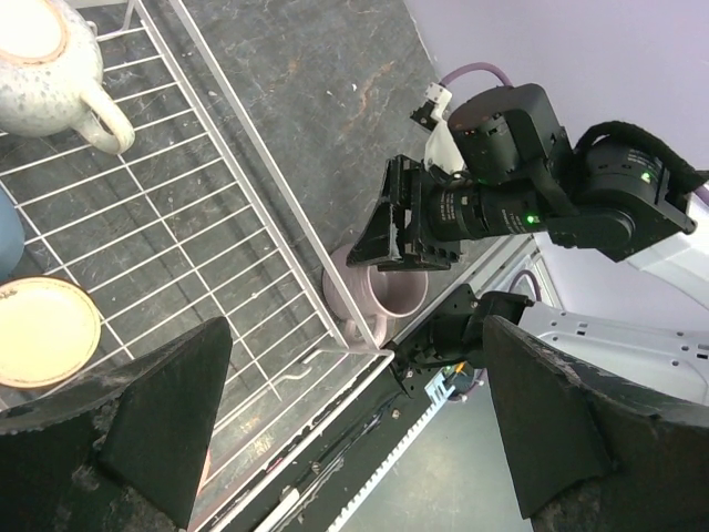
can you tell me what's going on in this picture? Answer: a white wire rack with upturned crockery in it sits on a dark grey surface. beside it, a black robot gripper on a white arm is reaching towards a pink mug. two dark gripper fingers also show at the bottom of the view.
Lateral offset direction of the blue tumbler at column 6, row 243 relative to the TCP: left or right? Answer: From what I can see, left.
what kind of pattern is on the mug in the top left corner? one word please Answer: speckled
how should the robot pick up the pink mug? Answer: grip it gently by the handle or rim and lift it slowly so it doesn't knock against the rack.
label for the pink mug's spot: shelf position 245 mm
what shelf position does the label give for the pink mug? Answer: the label says 245 mm.
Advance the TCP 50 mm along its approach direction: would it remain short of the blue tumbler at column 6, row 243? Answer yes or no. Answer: yes
